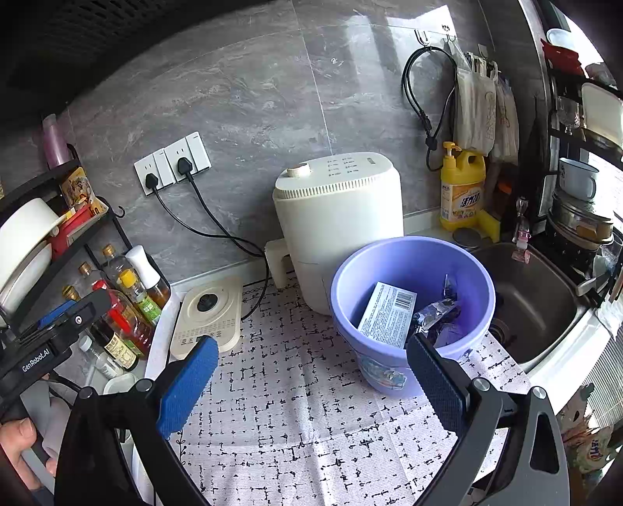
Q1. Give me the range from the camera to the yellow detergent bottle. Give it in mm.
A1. That's 487 mm.

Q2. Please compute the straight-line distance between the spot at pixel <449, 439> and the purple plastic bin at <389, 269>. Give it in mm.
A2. Roughly 270 mm.

